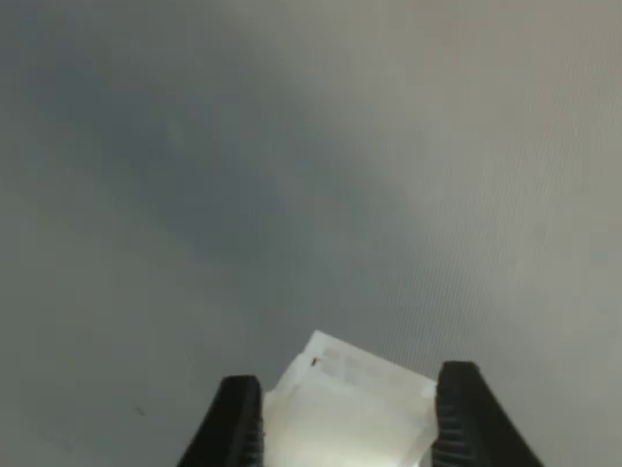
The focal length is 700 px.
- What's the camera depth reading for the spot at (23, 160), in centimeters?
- roughly 15.4 cm
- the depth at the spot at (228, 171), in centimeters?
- roughly 15.9 cm
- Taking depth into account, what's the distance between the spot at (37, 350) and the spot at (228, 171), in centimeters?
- roughly 6.8 cm
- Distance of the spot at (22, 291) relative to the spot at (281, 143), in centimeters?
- roughly 7.2 cm
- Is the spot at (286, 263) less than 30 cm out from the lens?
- yes
